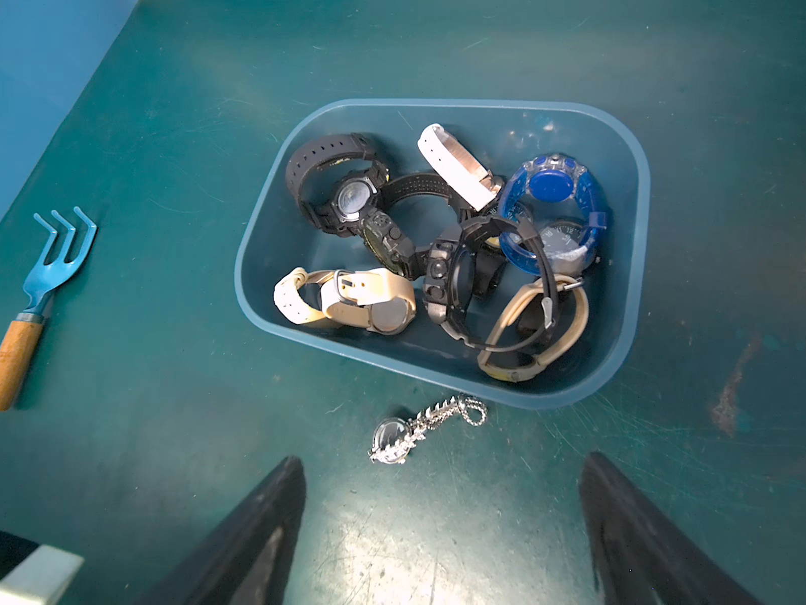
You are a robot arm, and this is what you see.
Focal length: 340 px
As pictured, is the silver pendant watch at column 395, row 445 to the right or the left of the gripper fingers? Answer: Left
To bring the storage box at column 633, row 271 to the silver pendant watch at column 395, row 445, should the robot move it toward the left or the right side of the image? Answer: Left
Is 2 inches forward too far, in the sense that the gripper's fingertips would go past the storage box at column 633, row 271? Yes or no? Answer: No
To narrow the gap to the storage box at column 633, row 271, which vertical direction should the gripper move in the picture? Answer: Up
